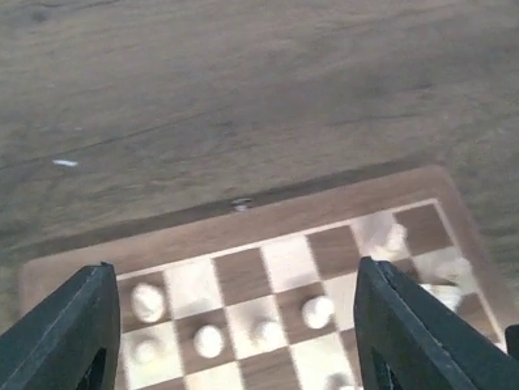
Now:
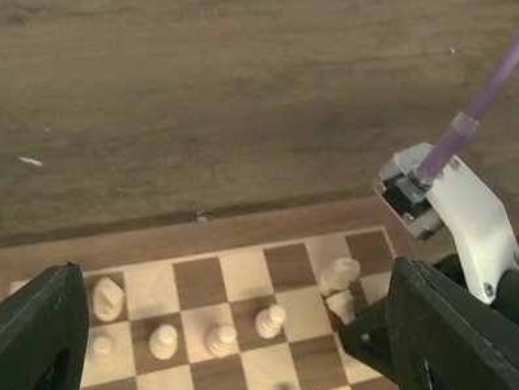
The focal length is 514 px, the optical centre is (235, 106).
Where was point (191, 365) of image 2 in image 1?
[239, 362]
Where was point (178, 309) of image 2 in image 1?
[222, 305]
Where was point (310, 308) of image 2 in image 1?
hidden
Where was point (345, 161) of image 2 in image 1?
[390, 129]
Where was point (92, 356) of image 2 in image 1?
[139, 358]
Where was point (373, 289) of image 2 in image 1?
[428, 269]
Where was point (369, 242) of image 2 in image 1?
[420, 217]
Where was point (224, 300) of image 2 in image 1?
[268, 292]
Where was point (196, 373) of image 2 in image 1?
[245, 369]
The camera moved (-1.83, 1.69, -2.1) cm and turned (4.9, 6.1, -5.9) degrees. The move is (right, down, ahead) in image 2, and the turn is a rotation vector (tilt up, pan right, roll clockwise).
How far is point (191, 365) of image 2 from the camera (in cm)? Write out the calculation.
Match in image 1: (239, 362)
Lens distortion: small
Without the rotation = (239, 362) rotated by (-4.9, -6.1, 5.9) degrees = (153, 418)
Shift in y = 418 - 365 = 53 px
Pixels from centre = 418 - 106 = 312 px
Depth = (focal length * move down - pixels from centre * move ahead) / shift = (514 * 1.69 - 312 * (-2.1)) / 53 = (868.66 - (-655.2)) / 53 = 1523.86 / 53 = 28.8 cm
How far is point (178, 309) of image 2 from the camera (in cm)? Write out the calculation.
Match in image 1: (222, 305)
Lens distortion: small
Without the rotation = (222, 305) rotated by (-4.9, -6.1, 5.9) degrees = (142, 354)
Shift in y = 354 - 309 = 45 px
Pixels from centre = 354 - 106 = 248 px
Depth = (focal length * move down - pixels from centre * move ahead) / shift = (514 * 1.69 - 248 * (-2.1)) / 45 = (868.66 - (-520.8)) / 45 = 1389.46 / 45 = 30.9 cm
